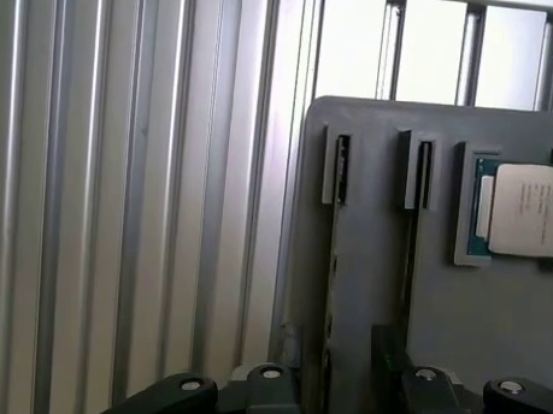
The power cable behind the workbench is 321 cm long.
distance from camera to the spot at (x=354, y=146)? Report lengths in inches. 8.0
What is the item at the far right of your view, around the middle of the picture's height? A computer processor (CPU)
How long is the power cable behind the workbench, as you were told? 321 cm
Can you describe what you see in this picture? A gray slotted fixture holding a computer processor sits over a ribbed metallic surface, with black gripper parts along the bottom edge.
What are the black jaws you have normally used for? Gripping and holding objects
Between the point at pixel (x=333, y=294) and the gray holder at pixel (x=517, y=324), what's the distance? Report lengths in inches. 3.7
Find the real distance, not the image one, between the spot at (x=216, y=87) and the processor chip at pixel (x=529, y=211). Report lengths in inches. 6.3
